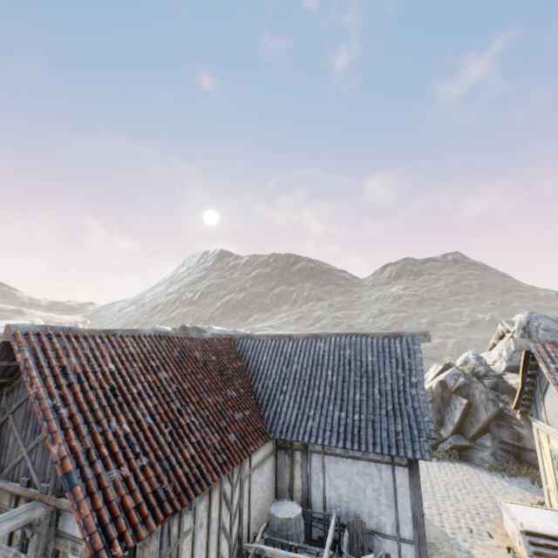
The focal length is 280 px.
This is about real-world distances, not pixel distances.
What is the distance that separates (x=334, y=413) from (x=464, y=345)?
181ft

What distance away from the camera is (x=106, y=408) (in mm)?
5258

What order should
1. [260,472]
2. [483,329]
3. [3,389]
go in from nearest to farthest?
[3,389] → [260,472] → [483,329]

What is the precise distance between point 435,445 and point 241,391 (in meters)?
12.4

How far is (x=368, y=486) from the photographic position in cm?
793

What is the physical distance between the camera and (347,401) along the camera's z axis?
852cm

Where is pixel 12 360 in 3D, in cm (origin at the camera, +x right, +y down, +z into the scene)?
(-540, 165, 565)

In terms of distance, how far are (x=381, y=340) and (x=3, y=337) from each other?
32.7 feet

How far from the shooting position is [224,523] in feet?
20.0

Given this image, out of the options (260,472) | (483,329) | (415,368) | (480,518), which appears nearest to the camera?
(260,472)

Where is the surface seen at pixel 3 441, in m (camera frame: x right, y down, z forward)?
(-5.57, 3.29, 5.65)

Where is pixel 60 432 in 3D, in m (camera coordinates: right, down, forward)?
(-3.46, 2.43, 4.41)

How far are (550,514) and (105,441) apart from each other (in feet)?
40.7

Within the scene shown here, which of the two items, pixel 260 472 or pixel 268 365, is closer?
pixel 260 472

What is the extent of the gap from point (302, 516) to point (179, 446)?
179 inches

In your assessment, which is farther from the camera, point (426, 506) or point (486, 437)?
point (486, 437)

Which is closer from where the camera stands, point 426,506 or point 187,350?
point 187,350

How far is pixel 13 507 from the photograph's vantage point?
548 centimetres

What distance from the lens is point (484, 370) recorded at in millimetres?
15836

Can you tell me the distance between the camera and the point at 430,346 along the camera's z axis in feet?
176

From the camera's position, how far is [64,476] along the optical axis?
4.00 metres

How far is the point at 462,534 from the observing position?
337 inches

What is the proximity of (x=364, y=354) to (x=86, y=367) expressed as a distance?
7.94 m
